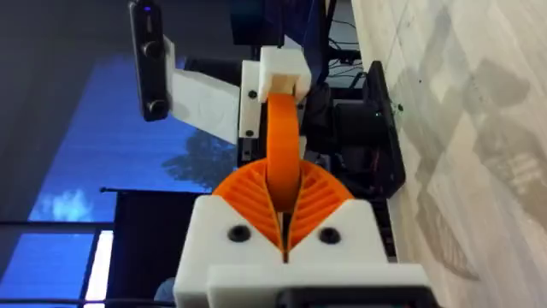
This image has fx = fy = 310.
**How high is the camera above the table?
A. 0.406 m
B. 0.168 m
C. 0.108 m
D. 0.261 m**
B

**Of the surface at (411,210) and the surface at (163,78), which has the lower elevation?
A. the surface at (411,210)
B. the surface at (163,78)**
A

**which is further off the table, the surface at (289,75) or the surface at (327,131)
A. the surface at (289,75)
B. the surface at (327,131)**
A

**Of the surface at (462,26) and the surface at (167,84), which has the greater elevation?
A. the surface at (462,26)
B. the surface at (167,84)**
B

